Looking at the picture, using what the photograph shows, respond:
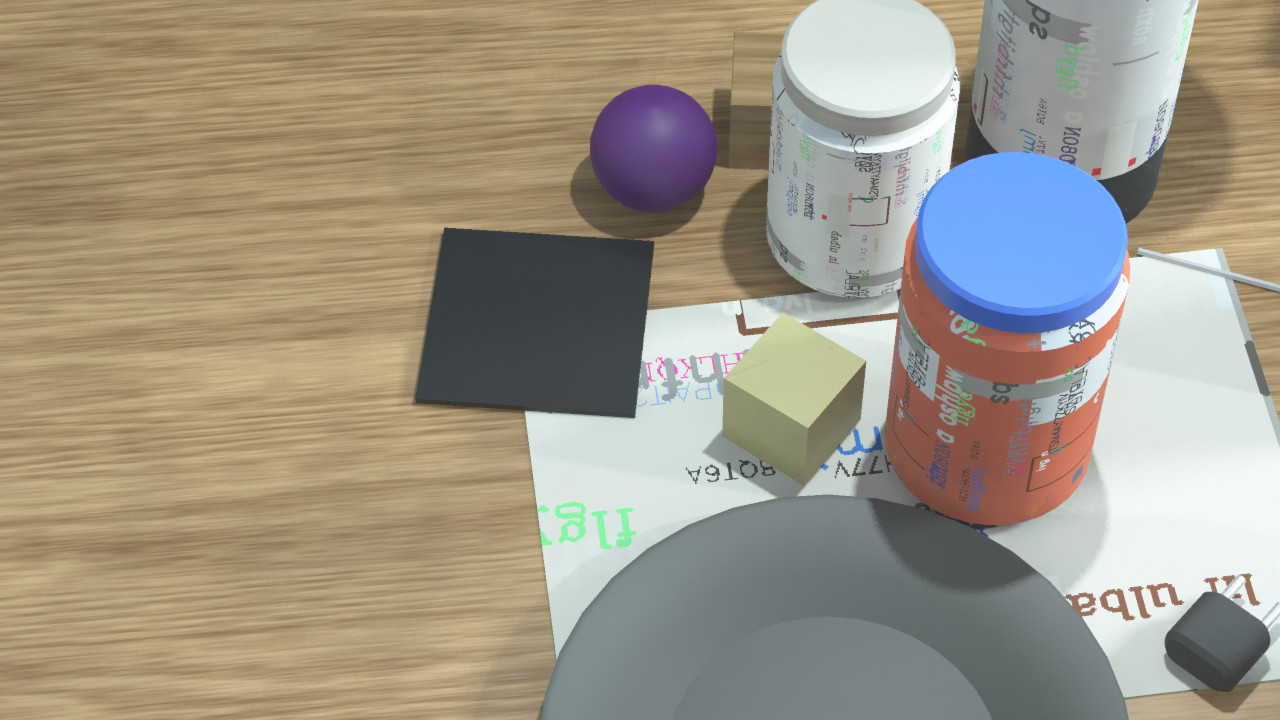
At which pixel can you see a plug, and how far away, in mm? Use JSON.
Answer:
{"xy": [1219, 638], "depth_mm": 1066}

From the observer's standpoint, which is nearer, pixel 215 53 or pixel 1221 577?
pixel 1221 577

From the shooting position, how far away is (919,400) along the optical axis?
107.5 centimetres

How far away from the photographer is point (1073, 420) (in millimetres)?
1069

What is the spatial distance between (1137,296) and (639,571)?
266 mm

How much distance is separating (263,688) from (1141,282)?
42.1cm

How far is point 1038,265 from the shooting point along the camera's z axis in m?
1.02

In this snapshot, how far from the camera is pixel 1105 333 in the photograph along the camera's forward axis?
1.03 m

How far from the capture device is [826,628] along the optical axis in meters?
1.09

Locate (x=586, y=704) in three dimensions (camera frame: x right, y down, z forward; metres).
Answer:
(-0.021, 0.134, 1.057)

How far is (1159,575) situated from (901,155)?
7.90 inches

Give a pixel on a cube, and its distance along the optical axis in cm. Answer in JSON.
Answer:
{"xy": [793, 398], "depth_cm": 111.0}

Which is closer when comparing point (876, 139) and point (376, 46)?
point (876, 139)

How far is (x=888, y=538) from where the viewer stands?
3.612ft

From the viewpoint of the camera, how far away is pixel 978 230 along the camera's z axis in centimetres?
102.8

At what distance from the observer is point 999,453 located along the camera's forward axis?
107.3 cm

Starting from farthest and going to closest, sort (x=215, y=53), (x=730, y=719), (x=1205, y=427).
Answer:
(x=215, y=53)
(x=1205, y=427)
(x=730, y=719)

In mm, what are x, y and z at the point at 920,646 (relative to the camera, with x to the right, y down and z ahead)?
(112, 114, 1084)

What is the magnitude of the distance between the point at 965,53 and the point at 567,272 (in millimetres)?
228
